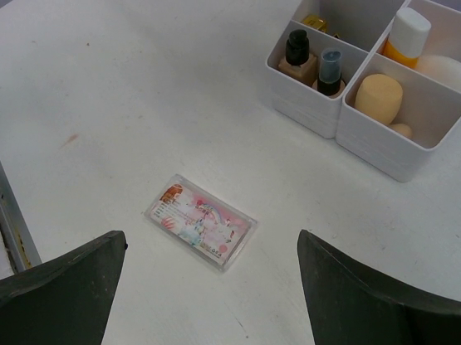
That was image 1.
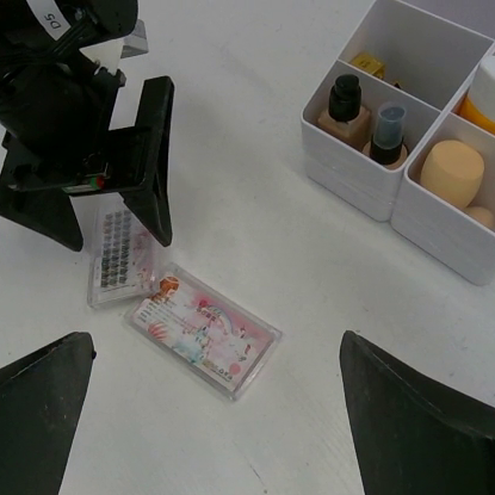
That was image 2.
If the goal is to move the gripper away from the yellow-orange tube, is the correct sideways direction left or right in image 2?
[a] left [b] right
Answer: a
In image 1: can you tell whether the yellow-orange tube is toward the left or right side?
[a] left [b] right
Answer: b
